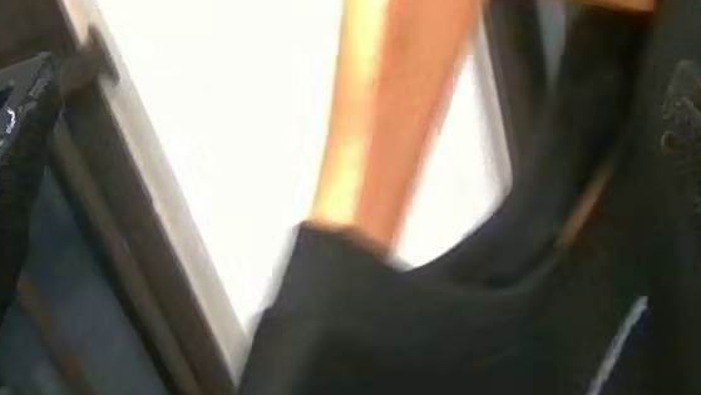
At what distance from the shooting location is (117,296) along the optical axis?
3.574ft

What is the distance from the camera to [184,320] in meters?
1.12

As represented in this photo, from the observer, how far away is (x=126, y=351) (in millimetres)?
1132

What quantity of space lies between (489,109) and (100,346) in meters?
0.61

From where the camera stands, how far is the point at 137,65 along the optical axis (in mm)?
903

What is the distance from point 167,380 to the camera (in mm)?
1159

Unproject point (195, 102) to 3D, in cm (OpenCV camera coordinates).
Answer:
(-18.4, -11.3, 94.7)

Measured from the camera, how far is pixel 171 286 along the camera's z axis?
1.10m

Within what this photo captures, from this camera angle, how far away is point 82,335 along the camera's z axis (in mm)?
1088

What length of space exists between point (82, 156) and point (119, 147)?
47 mm

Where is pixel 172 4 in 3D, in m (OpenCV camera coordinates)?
(-0.199, -0.215, 0.883)

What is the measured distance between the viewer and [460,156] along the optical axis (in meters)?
1.14
